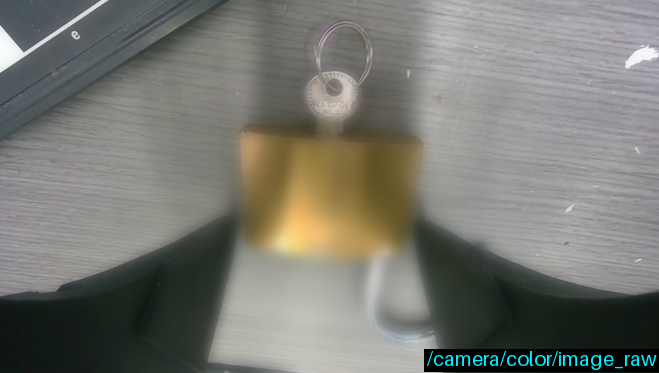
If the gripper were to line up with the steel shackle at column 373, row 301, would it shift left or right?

right

